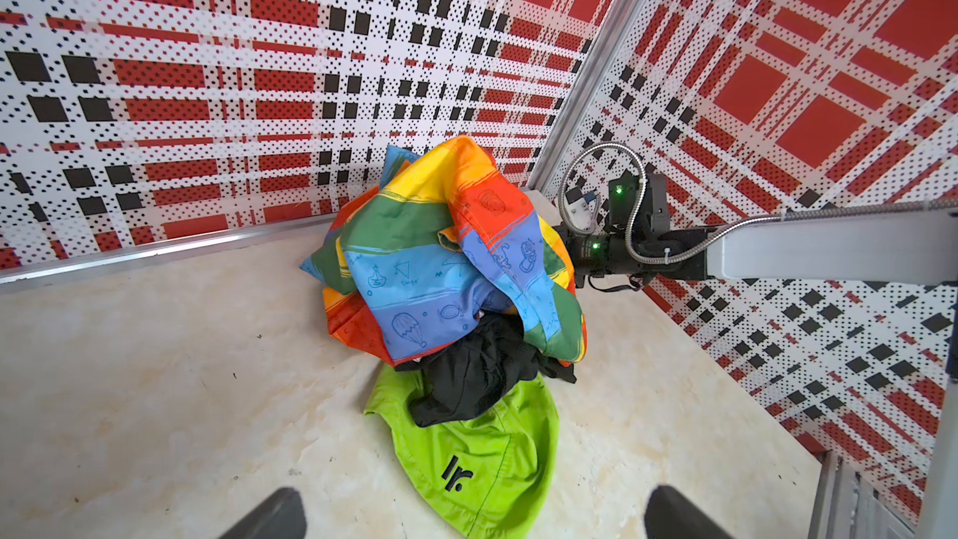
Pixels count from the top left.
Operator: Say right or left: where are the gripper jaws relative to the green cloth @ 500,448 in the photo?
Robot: left
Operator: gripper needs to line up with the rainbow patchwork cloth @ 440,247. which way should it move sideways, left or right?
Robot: left
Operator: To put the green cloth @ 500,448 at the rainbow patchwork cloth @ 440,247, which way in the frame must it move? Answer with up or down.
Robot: up
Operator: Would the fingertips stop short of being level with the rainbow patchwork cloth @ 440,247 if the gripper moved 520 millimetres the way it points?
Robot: no
